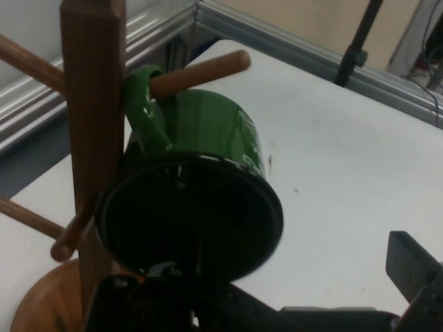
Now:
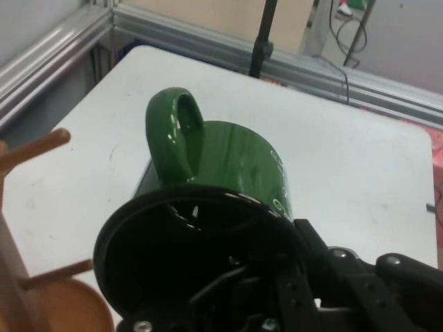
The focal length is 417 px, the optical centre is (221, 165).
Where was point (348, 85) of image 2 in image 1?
[438, 113]
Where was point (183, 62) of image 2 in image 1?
[267, 61]
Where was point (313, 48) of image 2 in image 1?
[399, 69]
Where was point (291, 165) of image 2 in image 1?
[380, 182]
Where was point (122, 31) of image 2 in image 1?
[204, 27]
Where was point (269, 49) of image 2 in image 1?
[362, 58]
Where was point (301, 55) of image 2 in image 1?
[389, 74]
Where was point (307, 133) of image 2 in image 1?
[399, 152]
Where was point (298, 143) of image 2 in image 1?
[389, 160]
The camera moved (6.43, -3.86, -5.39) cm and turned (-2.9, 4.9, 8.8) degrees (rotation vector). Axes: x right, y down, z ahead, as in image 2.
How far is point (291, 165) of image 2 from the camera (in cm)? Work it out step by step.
In image 1: (380, 182)
Lens distortion: small
Corrected for the turn = (380, 182) rotated by (2.9, -4.9, -8.8) degrees = (340, 140)
Disparity in x = 340 - 291 = 49 px
Pixels from centre = 340 - 221 = 119 px
Depth = (focal length × move right - pixels from centre × move ahead) / disparity = (417 × 6.43 - 119 × (-5.39)) / 49 = (2681.31 - (-641.41)) / 49 = 3322.72 / 49 = 67.8 cm
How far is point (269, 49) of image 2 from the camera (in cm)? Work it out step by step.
In image 1: (362, 58)
Lens distortion: small
Corrected for the turn = (362, 58) rotated by (2.9, -4.9, -8.8) degrees = (306, 20)
Disparity in x = 306 - 269 = 37 px
Pixels from centre = 306 - 221 = 85 px
Depth = (focal length × move right - pixels from centre × move ahead) / disparity = (417 × 6.43 - 85 × (-5.39)) / 37 = (2681.31 - (-458.15)) / 37 = 3139.46 / 37 = 84.9 cm
